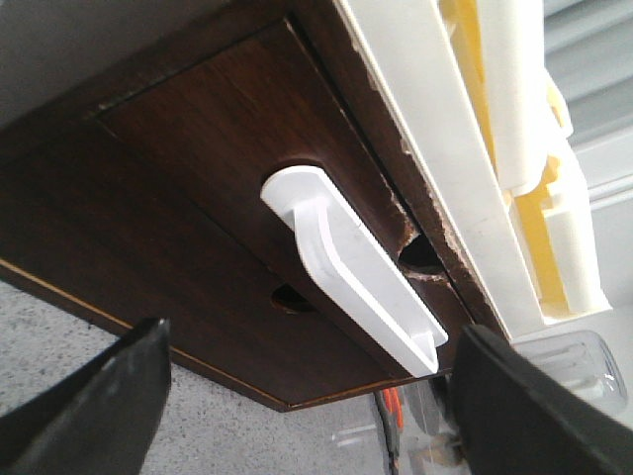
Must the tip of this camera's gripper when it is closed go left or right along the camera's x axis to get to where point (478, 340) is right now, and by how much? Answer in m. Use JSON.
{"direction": "right", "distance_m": 0.034}

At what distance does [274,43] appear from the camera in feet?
0.52

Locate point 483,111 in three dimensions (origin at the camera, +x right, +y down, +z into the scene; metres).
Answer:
(0.070, -0.045, 0.208)

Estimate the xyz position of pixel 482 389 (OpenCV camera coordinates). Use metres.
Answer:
(0.033, 0.035, 0.100)

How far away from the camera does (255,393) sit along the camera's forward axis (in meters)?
0.39

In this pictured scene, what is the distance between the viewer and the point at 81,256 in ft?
0.78

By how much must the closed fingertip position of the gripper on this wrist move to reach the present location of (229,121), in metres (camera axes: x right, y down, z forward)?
(-0.032, -0.069, 0.063)

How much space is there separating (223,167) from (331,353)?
19.8 cm

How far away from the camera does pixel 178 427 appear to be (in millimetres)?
323

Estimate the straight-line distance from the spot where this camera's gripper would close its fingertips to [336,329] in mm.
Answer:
207

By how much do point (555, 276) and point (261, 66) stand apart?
0.829 feet

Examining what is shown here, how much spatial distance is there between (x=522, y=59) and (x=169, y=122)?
0.13 m

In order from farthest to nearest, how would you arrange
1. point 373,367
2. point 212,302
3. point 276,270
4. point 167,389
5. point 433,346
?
point 373,367 > point 433,346 > point 212,302 > point 276,270 > point 167,389

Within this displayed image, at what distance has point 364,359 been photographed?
1.186ft

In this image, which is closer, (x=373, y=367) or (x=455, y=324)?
(x=455, y=324)

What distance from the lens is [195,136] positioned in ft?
0.60

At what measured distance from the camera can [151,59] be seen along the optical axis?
159mm

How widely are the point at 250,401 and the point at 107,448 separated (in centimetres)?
34.8

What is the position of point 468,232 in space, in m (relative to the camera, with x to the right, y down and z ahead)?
(0.079, 0.007, 0.256)

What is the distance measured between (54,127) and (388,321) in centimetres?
16.6

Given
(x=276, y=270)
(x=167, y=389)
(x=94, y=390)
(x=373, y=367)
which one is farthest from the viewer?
(x=373, y=367)

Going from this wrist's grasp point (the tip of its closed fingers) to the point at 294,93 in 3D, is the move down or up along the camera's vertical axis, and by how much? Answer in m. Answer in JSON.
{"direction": "up", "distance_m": 0.077}

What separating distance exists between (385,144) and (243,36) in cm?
7.1

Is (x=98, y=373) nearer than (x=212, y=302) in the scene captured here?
Yes

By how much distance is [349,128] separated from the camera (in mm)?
187

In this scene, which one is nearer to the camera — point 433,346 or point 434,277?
point 434,277

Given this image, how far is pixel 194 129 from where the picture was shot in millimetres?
181
